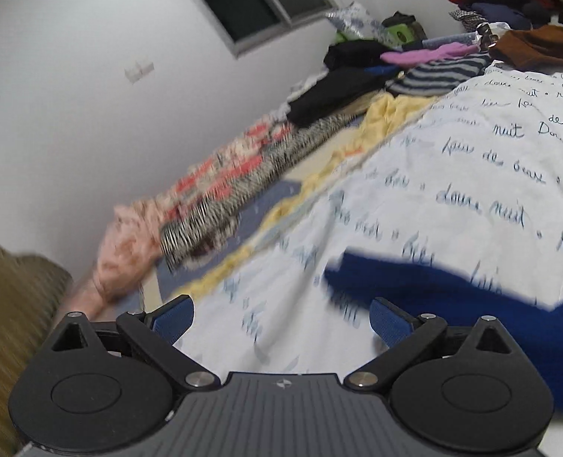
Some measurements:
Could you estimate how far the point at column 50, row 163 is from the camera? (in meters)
I'd say 1.173m.
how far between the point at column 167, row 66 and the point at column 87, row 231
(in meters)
Looks like 1.091m.
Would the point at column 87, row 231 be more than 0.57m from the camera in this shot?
Yes
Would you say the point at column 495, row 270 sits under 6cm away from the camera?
No
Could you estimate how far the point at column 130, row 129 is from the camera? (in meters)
Close to 1.364m.
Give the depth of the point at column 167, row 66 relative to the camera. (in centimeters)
The camera is 135.6cm from the point at column 167, row 66.
